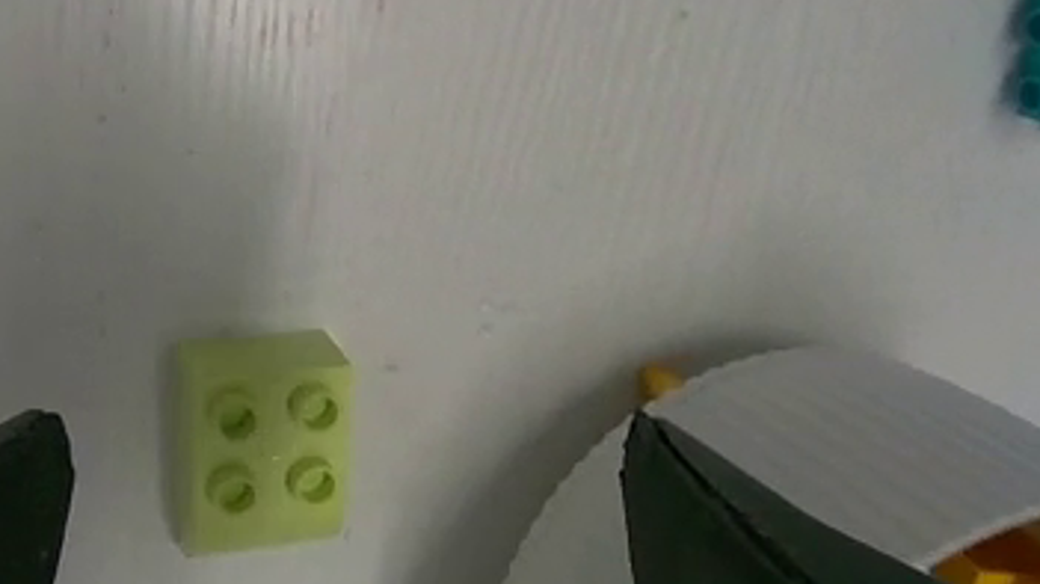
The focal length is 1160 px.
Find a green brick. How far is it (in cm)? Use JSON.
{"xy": [262, 422], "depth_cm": 22.3}
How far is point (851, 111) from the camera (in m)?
0.270
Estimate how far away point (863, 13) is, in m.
0.262
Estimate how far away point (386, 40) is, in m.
0.226
